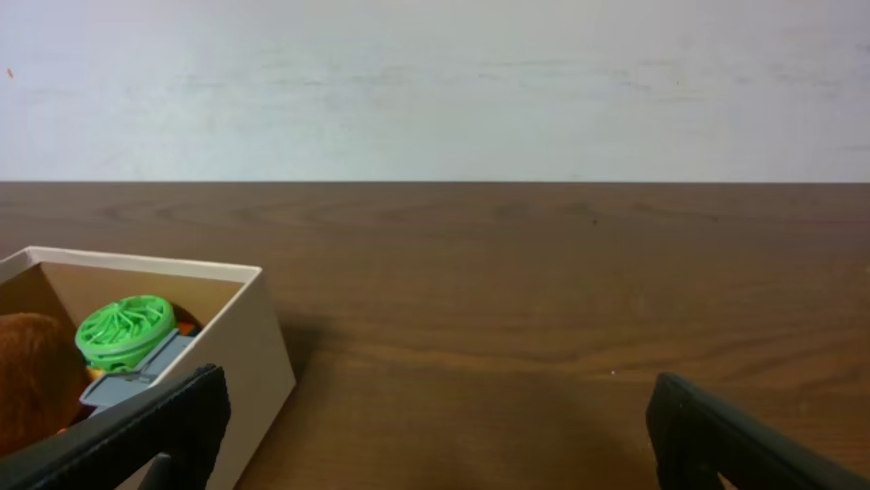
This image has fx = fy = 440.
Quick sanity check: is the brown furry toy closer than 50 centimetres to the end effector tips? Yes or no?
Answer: Yes.
